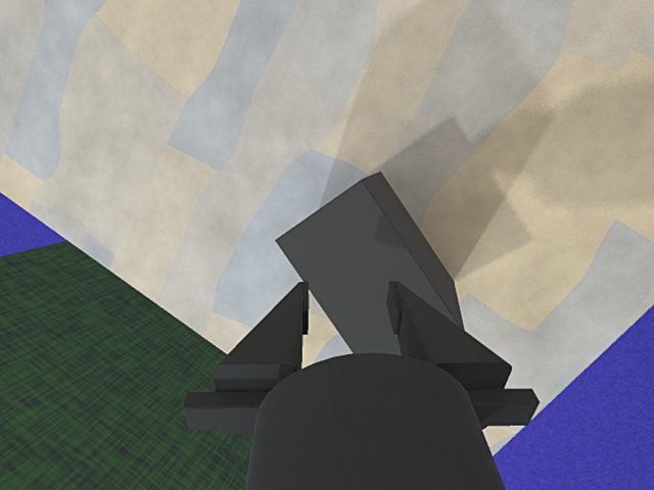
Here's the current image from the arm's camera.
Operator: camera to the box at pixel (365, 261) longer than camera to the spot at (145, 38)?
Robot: no
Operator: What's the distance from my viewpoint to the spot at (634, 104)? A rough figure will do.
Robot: 24 cm
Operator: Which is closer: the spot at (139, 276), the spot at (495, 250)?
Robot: the spot at (495, 250)
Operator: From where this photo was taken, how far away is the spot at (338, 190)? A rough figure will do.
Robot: 30 cm
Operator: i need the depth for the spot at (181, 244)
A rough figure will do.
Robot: 35 cm
